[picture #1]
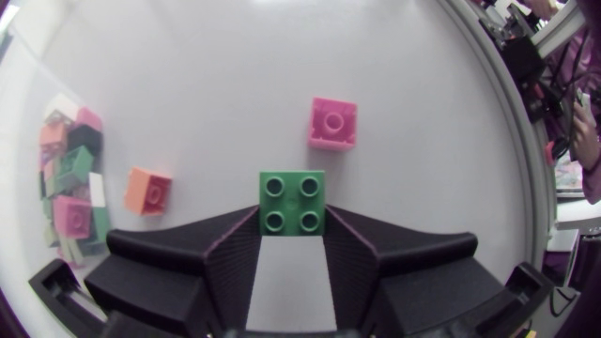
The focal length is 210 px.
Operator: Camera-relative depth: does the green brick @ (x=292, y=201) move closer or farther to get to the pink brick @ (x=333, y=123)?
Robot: farther
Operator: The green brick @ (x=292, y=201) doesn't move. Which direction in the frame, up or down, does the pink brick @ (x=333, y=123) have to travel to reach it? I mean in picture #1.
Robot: down
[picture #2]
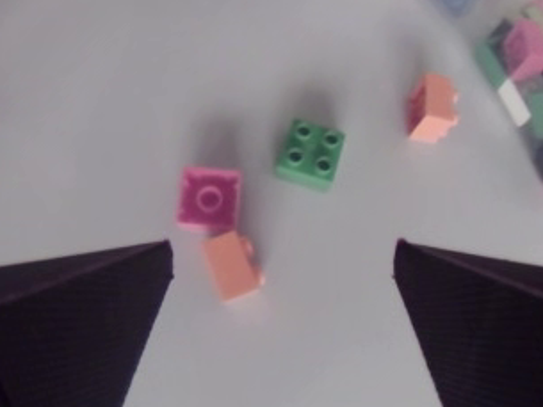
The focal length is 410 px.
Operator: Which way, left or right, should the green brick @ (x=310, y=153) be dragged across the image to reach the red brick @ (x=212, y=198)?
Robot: left
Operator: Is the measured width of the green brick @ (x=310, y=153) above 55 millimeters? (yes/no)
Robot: No.
